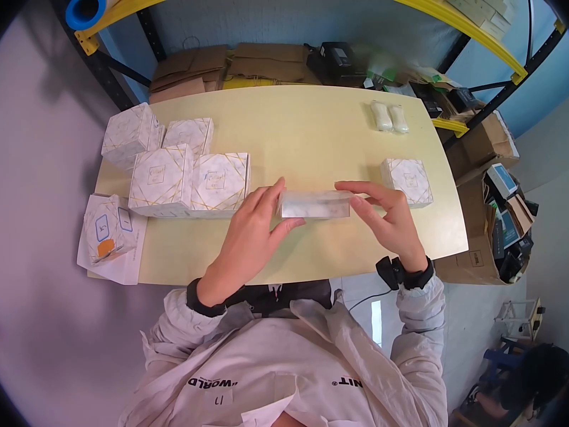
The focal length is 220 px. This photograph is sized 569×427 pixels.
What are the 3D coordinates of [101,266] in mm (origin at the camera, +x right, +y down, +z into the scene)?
(-394, 115, 336)

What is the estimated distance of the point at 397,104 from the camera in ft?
1.662

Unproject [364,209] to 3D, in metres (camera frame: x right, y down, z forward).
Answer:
(0.104, -0.006, 0.271)

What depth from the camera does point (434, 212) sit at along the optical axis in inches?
17.64

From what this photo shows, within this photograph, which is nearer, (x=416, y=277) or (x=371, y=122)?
(x=416, y=277)

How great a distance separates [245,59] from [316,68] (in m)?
0.283

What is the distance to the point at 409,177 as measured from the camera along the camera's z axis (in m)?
0.423

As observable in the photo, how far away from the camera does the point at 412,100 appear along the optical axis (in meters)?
0.540

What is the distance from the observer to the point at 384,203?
0.946 feet

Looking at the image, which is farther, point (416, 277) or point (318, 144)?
point (318, 144)

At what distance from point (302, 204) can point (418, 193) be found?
0.285 metres

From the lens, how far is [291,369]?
25.6 cm

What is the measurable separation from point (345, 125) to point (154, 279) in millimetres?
566

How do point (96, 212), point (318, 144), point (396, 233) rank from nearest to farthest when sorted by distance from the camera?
point (396, 233) < point (96, 212) < point (318, 144)

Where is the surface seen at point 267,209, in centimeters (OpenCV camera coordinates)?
(-2.3, -0.6, 29.1)

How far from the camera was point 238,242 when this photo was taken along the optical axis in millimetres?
277

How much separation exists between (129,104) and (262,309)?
76.6 cm

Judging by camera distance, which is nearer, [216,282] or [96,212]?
[216,282]

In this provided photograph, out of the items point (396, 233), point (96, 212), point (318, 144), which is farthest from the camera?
point (318, 144)

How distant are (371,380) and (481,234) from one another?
3.175 feet

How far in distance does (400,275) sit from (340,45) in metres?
0.761

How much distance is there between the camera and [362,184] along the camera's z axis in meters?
0.302

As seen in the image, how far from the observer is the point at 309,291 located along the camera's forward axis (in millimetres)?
585
